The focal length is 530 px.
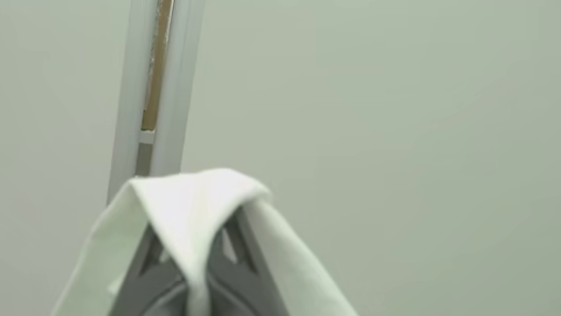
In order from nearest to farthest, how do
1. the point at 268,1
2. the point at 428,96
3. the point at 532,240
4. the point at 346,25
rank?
the point at 268,1
the point at 346,25
the point at 428,96
the point at 532,240

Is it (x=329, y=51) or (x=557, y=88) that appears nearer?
(x=329, y=51)

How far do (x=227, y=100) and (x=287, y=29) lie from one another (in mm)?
128

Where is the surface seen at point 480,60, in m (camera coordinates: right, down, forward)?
(0.303, -0.151, 0.879)

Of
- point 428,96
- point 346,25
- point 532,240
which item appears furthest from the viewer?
point 532,240

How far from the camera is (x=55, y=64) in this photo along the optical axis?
0.58 m

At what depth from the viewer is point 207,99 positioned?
0.67m

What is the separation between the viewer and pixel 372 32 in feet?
2.55

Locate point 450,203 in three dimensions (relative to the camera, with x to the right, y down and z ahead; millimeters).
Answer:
(257, 71, 868)

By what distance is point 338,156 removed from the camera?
2.505 ft

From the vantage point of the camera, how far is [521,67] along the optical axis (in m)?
0.92

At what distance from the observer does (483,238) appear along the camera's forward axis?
90.7cm

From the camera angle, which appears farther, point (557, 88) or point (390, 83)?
point (557, 88)

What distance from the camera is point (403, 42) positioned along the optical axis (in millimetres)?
805

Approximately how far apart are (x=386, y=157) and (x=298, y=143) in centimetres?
14.8

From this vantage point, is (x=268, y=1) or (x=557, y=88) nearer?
(x=268, y=1)

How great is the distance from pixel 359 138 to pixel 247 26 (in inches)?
9.02

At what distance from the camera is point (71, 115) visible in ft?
1.94

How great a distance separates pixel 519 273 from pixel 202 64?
655mm

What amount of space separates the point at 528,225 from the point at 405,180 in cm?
27.3

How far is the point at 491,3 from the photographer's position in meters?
0.88

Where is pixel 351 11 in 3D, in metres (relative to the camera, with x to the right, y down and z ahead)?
(0.095, -0.203, 0.759)

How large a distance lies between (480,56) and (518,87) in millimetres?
96
